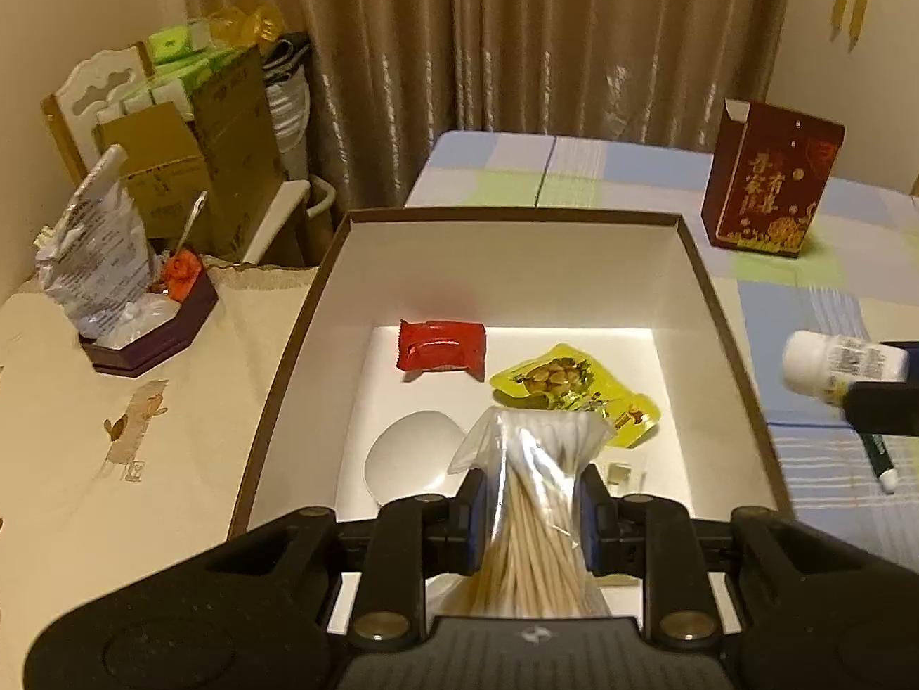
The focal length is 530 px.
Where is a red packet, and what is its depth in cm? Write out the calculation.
Position in the image: (426, 346)
Endpoints: (399, 344), (485, 352)
Size in the image = sqrt((485 - 399)^2 + (352 - 344)^2) = 86 px
Real size: about 6.8 cm
Distance from the camera = focal length * real size / size in the image = 530 * 6.8 / 86 = 41.9 cm
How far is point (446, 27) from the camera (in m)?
1.290
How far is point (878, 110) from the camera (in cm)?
78.6
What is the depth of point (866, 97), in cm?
82.4
